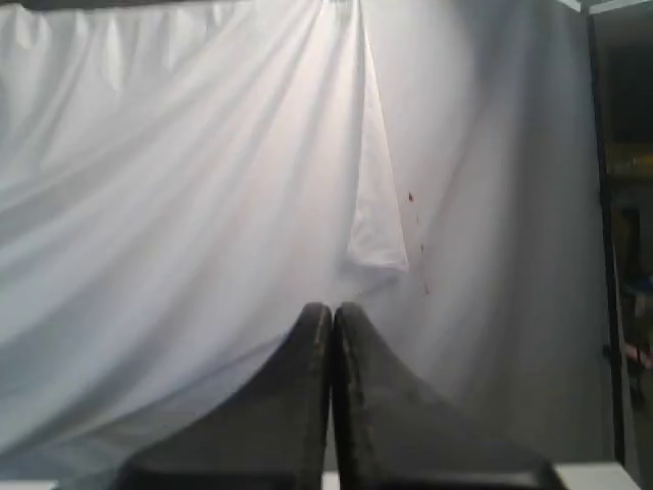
How far is the spot at pixel (260,260) from me, looking through this camera?
[A] 2.9 m
[B] 4.4 m
[C] 1.3 m
[D] 1.9 m
-> [C]
what depth is the spot at pixel (431,301) at
[A] 2.6 m
[B] 1.3 m
-> [B]
Please report the distance between the lens and the spot at pixel (139,19).
[A] 0.3 m
[B] 0.6 m
[C] 1.2 m
-> [C]
Camera distance of the spot at pixel (374,50)?
[A] 1.2 m
[B] 0.8 m
-> [A]
Is the spot at pixel (528,146) less than 1.8 m out from the lens?
[A] No
[B] Yes
-> [B]
Measure the spot at pixel (374,50) to the spot at pixel (139,19), straight line.
[A] 1.1 m
[B] 0.6 m
[C] 0.3 m
-> [B]
what depth is the spot at pixel (48,472) at
[A] 2.0 m
[B] 1.3 m
-> [B]
